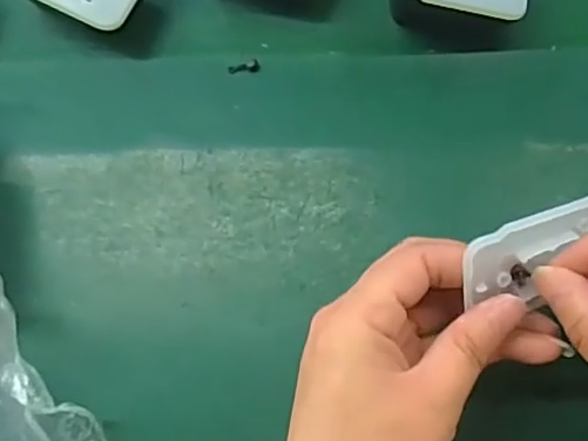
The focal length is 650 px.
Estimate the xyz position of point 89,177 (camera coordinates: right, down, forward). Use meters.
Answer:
(-0.094, -0.020, 0.330)

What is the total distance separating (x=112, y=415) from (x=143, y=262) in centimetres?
6.9

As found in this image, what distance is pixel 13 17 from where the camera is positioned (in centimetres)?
37.0

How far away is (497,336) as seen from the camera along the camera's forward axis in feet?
0.741

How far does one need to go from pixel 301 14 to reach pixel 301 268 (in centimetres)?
13.5

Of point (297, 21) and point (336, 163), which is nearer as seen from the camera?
point (336, 163)

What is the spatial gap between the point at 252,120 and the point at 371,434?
176 mm

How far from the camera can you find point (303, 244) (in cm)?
30.6

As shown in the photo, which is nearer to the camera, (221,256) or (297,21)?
(221,256)

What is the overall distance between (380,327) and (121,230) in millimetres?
156

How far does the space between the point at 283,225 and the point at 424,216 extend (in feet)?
0.216

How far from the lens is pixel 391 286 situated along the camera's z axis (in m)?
0.220

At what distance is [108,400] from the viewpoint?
0.993ft

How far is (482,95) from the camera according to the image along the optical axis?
307mm

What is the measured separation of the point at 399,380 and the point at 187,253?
0.461 feet

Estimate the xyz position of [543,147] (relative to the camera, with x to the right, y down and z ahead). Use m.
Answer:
(0.117, -0.035, 0.294)

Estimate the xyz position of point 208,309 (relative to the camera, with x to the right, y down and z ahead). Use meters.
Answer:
(-0.037, 0.040, 0.306)

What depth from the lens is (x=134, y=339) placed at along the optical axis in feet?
1.015

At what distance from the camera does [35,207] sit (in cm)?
33.4

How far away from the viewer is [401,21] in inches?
13.28
